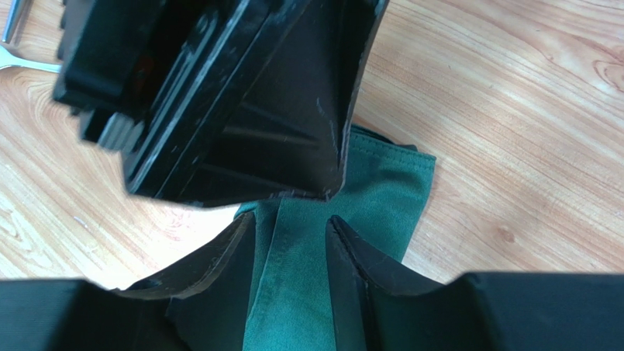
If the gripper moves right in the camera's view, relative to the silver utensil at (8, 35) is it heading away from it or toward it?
Away from it

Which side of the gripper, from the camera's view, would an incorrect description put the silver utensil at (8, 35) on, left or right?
Right

